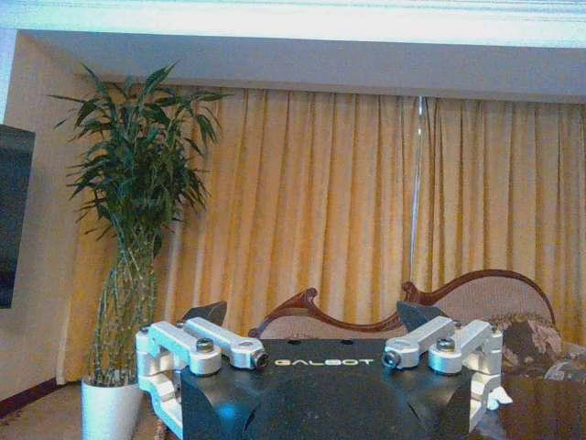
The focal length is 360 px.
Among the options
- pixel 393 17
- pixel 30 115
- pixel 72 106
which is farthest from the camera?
pixel 72 106

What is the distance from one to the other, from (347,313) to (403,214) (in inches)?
31.98

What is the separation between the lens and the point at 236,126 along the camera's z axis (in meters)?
2.726

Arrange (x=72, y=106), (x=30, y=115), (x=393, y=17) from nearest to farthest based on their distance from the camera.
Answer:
(x=393, y=17)
(x=30, y=115)
(x=72, y=106)

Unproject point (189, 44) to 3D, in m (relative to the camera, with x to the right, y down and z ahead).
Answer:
(-0.621, -1.058, 2.098)

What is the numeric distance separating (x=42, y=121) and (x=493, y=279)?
2.920 metres

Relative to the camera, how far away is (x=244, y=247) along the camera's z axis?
2.626m

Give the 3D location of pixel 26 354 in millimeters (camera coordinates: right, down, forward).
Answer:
(-1720, 827, 2279)

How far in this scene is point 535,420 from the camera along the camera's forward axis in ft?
2.018

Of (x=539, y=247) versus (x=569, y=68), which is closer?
(x=569, y=68)

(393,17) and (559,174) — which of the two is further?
(559,174)

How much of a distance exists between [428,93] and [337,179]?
0.895 m

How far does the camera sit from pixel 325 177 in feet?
8.682

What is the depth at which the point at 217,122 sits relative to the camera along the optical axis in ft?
8.840

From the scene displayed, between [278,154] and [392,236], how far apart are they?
102.5 cm

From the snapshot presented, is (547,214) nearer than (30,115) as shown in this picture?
No

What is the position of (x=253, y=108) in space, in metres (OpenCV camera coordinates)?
(-0.318, -0.885, 2.737)

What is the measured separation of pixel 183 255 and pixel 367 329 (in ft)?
4.643

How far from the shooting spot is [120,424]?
182.9 cm

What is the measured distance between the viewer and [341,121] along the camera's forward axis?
269.5cm

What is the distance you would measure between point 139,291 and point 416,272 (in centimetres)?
180.4

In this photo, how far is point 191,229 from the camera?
265.1cm

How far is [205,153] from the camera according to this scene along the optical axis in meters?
2.704
